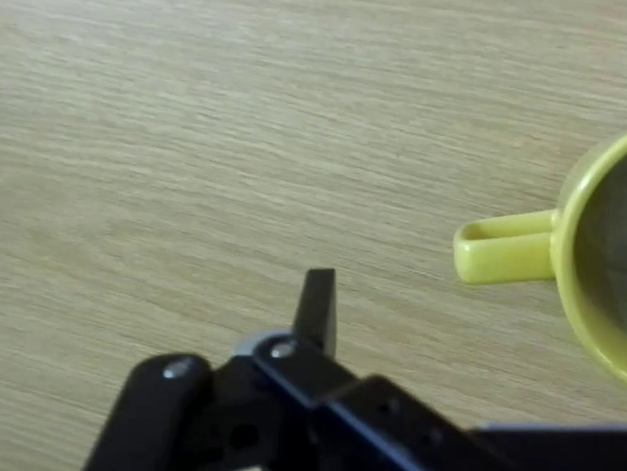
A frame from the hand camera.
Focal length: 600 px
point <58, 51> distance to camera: 32.1 cm
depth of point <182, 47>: 30.4 cm
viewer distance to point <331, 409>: 9.2 cm
